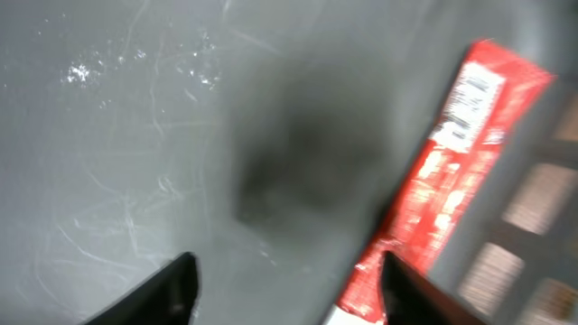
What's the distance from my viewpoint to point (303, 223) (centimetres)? Roughly 13cm.
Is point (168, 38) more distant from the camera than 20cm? nope
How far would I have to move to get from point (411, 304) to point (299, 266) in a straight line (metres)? It comes to 0.07m.
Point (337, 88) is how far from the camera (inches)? It's about 5in away.
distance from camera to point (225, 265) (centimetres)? Estimated at 13cm.
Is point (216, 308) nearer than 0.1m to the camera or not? nope
